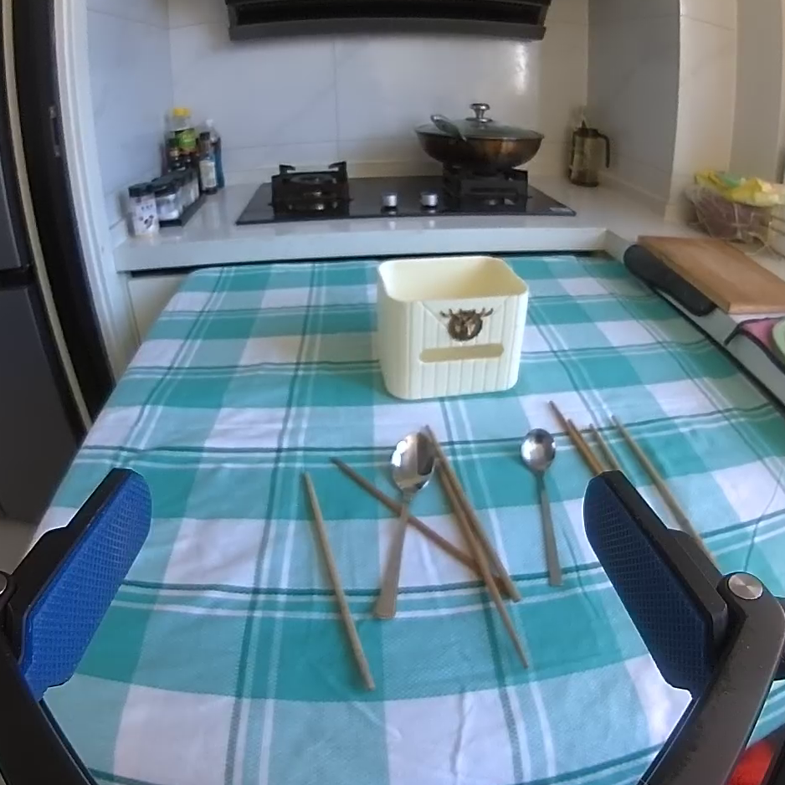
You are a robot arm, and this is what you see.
Input: Horizontally in the photo, is the path from the cream utensil box seen at (450, 315) to the teal checked cloth seen at (218, 697) to the right or to the left?
Output: Left.
Input: Would a finger opening of 10 inches be too small for the cream utensil box seen at (450, 315)? True or false?
Output: False.
Input: can you tell me if the cream utensil box seen at (450, 315) is down or up from the teal checked cloth seen at (218, 697) in the picture?
Output: Up.
Input: If the teal checked cloth seen at (218, 697) is the reference, is the cream utensil box seen at (450, 315) farther from the camera or closer?
Output: Farther.
